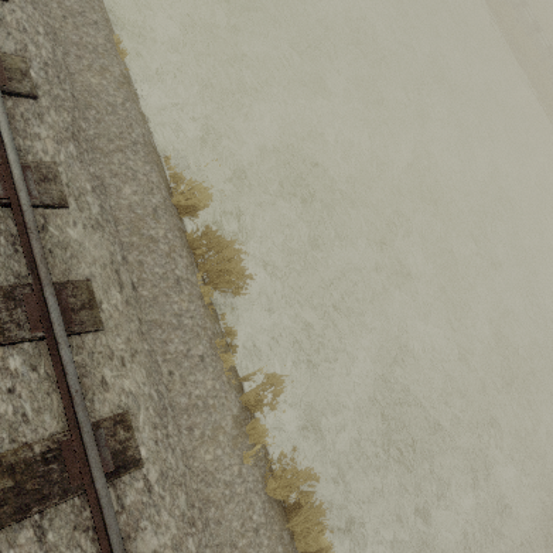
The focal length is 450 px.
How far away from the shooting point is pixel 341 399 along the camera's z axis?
7.63 metres

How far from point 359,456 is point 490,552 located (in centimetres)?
342

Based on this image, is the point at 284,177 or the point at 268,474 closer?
the point at 268,474

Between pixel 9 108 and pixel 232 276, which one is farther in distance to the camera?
pixel 232 276

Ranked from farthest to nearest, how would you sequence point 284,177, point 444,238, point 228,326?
point 444,238, point 284,177, point 228,326

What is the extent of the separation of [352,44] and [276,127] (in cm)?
645

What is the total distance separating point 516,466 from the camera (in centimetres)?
991

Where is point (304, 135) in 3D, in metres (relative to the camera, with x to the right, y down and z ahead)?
(0.64, -3.24, 10.67)

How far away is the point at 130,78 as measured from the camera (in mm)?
7268

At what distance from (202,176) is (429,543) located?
7303 mm

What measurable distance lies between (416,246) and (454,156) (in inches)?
233

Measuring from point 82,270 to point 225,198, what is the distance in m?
3.82

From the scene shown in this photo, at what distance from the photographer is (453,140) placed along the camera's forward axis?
16303mm

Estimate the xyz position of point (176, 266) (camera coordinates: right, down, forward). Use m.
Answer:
(-1.26, -0.11, 5.64)

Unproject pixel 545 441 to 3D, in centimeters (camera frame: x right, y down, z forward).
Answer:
(660, 410, 1110)

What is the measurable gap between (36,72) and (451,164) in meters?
13.2

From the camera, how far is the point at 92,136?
568 centimetres

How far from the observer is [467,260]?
12.9 metres

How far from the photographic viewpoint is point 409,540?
7.12m

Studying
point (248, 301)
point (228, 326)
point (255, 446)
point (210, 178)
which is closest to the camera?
point (255, 446)

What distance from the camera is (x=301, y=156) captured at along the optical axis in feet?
33.5

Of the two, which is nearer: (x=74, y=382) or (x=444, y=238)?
(x=74, y=382)

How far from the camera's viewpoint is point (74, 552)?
11.9 ft
